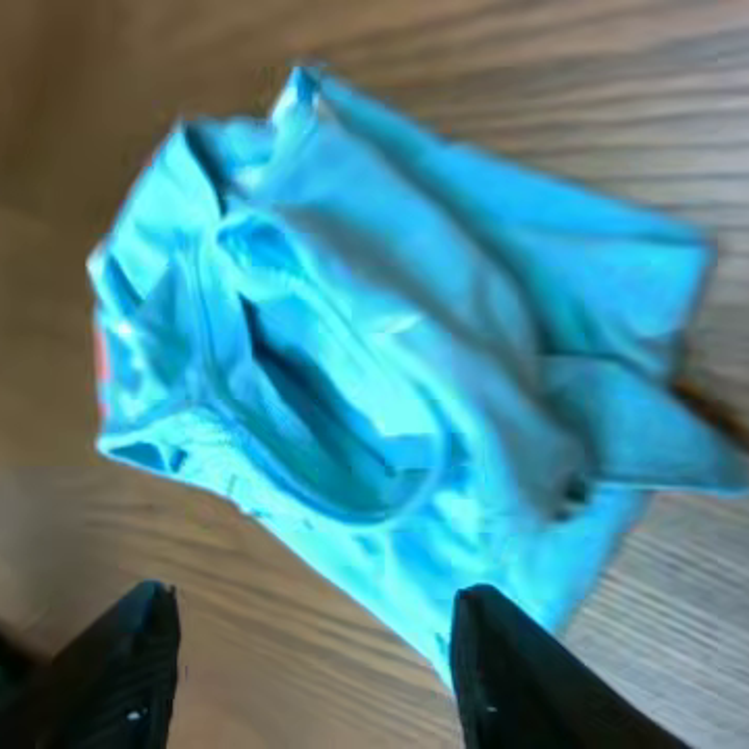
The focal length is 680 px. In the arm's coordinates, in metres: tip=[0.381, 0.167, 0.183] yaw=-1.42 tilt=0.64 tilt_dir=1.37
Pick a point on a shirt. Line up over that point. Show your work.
Shirt: pixel (379, 356)
Spot straight below the gripper: (594, 388)
Gap right in the picture ≈ -0.059 m
Gap up in the picture ≈ 0.011 m
Picture right, in the arm's axes = (cos(yaw), sin(yaw)) = (cos(-1.42), sin(-1.42)) = (0.150, -0.989)
Picture up, in the arm's axes = (-sin(yaw), cos(yaw)) = (0.989, 0.150)
Move = gap right * picture right + gap up * picture up = -0.059 * (0.150, -0.989) + 0.011 * (0.989, 0.150) = (0.002, 0.060) m
New position = tip + move = (0.381, 0.167) + (0.002, 0.060) = (0.383, 0.227) m
Distance to move = sqrt(0.002^2 + 0.060^2) = 0.060 m
Lined up to begin with (within 0.02 m)? 0.060 >= 0.02, so no
